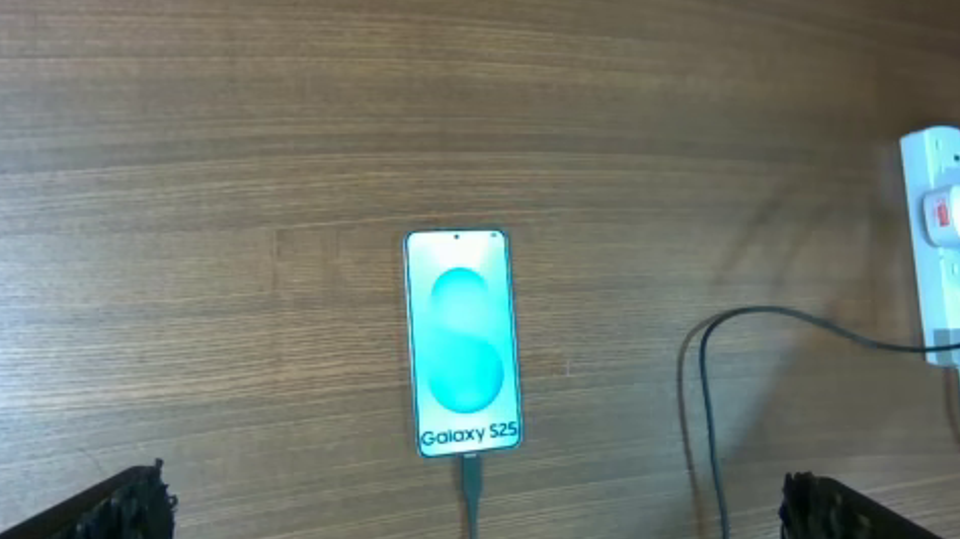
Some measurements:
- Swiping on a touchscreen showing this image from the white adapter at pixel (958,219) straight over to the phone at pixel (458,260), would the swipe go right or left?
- left
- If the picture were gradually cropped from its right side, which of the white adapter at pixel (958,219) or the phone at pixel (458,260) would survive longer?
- the phone
